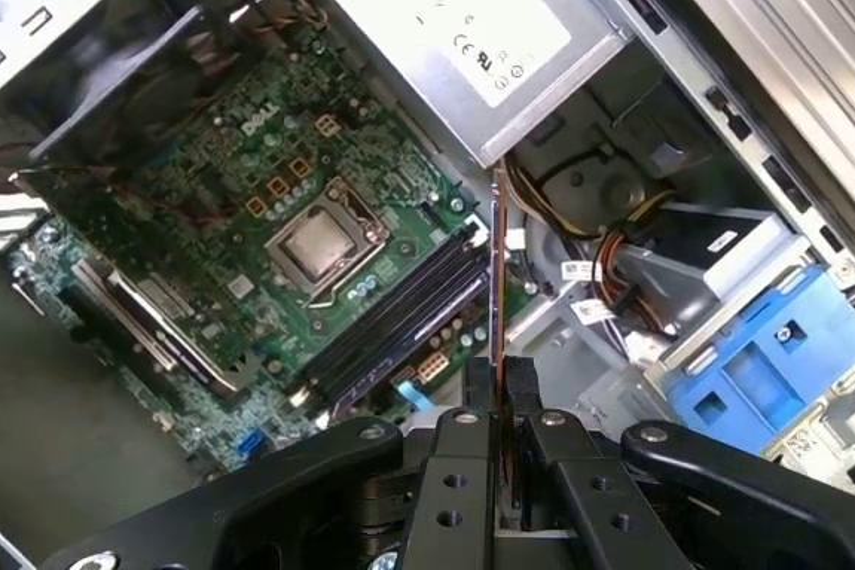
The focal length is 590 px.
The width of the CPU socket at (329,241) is 6.8 centimetres.
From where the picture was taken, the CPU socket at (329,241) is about 37.1 centimetres away.
